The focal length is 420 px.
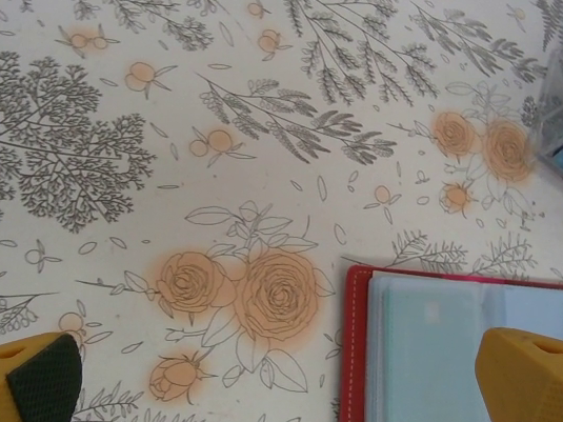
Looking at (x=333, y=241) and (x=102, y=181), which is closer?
(x=102, y=181)

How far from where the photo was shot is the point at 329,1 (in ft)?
0.759

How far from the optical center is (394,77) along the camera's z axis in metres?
0.238

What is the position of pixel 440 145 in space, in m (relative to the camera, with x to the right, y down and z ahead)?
(0.092, -0.038, 0.241)

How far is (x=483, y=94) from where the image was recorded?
25.9 centimetres

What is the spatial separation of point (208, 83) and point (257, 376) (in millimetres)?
138

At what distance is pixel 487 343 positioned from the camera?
91 millimetres

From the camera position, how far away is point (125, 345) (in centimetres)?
16.9

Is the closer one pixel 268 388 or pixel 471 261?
pixel 268 388

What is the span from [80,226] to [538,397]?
163mm

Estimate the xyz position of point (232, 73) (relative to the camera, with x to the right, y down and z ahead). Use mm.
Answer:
(-25, -69, 204)

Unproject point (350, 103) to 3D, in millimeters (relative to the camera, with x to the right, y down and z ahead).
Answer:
(38, -59, 225)

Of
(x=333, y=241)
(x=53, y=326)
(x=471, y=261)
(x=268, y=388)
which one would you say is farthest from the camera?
(x=471, y=261)

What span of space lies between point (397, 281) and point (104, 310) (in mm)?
132

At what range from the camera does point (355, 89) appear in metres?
0.227

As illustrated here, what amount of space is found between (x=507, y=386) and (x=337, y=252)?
12.6cm

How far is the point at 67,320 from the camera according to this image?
16.3 cm

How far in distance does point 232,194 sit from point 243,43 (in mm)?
79

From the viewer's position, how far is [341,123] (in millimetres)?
221

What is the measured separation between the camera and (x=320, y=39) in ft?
0.738

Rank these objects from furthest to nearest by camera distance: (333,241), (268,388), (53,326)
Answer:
(333,241), (268,388), (53,326)

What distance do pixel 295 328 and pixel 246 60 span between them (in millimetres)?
134

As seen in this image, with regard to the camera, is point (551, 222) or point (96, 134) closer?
point (96, 134)
